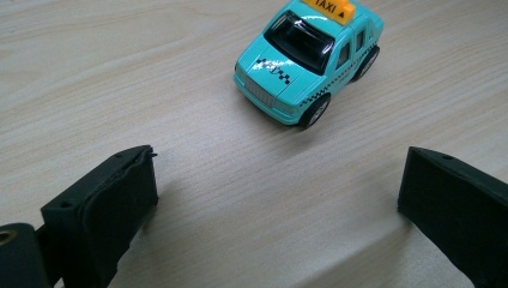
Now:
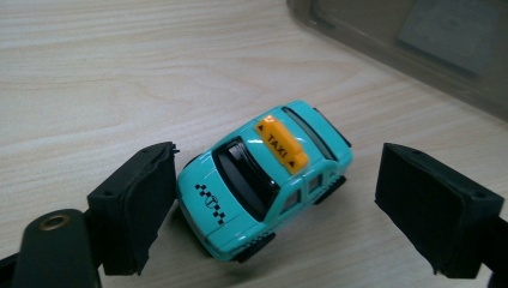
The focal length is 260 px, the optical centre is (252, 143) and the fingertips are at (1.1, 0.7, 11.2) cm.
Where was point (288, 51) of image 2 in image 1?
out of view
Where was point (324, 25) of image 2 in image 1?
out of view
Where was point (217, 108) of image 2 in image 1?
[262, 14]
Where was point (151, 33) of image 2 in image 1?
out of view
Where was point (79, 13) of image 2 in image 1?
out of view
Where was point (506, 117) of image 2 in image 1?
out of view
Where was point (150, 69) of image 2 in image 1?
out of view
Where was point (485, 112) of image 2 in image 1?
out of view
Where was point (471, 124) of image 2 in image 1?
out of view
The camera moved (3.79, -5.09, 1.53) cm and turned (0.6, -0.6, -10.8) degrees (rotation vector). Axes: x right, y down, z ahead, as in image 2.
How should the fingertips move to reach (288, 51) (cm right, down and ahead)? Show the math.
Same point in image 1: out of view, so can't triangulate
Depth by eye ≈ 15.2 cm
Right of the camera = (x - centre x) × depth / focal length = (288 - 252) × 15.2 / 260 = 2.1 cm
Down from the camera = (y - centre y) × depth / focal length = (51 - 143) × 15.2 / 260 = -5.4 cm
Offset = (right, down, depth) - fingertips = (2.1, -5.4, 15.2) - (1.1, 0.7, 11.2) = (1.0, -6.1, 4.0) cm
Between the fingers? no
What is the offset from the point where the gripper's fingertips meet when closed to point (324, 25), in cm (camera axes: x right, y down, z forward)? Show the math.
Same point in image 1: out of view, so can't triangulate
Depth by eye ≈ 16.2 cm
Right of the camera = (x - centre x) × depth / focal length = (324 - 252) × 16.2 / 260 = 4.5 cm
Down from the camera = (y - centre y) × depth / focal length = (25 - 143) × 16.2 / 260 = -7.4 cm
Offset = (right, down, depth) - fingertips = (4.5, -7.4, 16.2) - (1.1, 0.7, 11.2) = (3.4, -8.1, 5.0) cm
Between the fingers? no
